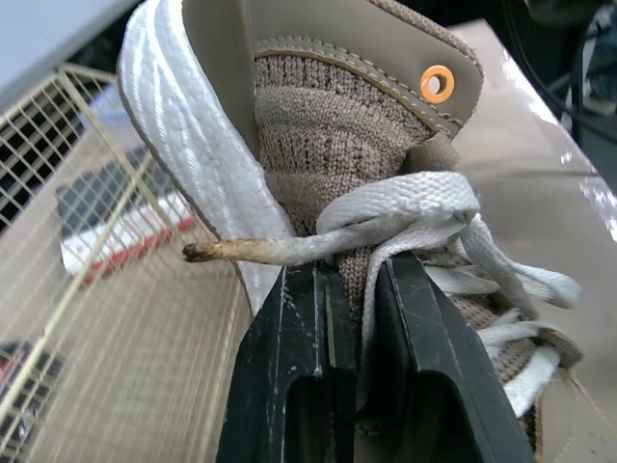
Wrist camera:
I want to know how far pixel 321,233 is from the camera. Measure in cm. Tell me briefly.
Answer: Pixel 321,233 lies at roughly 7.8 centimeters from the camera.
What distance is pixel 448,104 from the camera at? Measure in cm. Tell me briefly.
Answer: Pixel 448,104 is at a depth of 9.5 centimeters.
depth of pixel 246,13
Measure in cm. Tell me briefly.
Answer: Along the camera's viewing axis, pixel 246,13 is 9.7 centimeters out.
